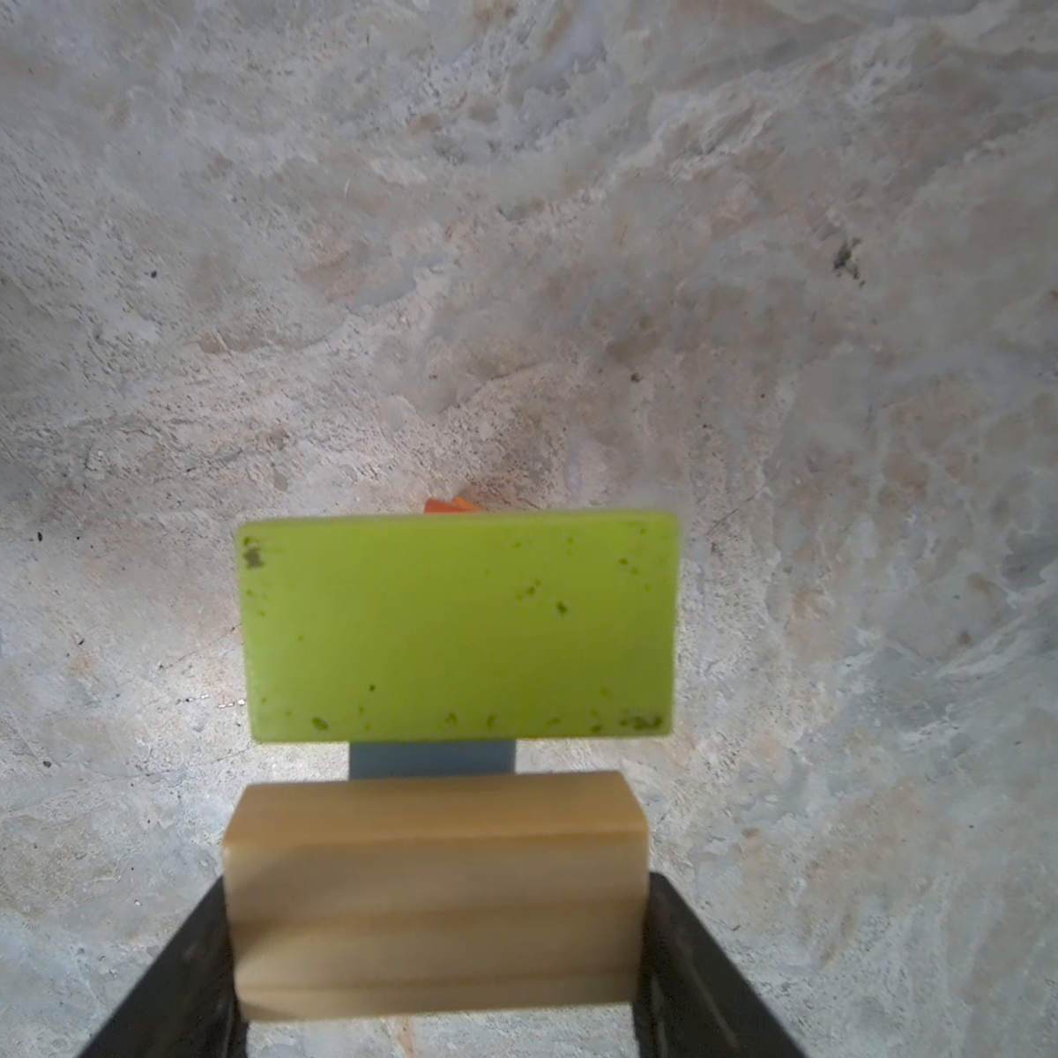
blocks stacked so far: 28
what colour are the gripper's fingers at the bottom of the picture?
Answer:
they're black or very dark grey.
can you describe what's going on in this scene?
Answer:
a gripper is holding a plain wooden block over a mottled grey and tan stone-like surface. just past it is a lime green block with dark marks, with bits of something blue-grey and something orange peeking out around it.
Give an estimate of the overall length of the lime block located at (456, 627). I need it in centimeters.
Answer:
5.9 cm
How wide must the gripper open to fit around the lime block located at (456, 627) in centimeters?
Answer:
2.9 cm
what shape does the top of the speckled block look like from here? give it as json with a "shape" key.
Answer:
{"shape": "rectangle"}
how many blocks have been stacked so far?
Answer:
28 blocks have been stacked so far.
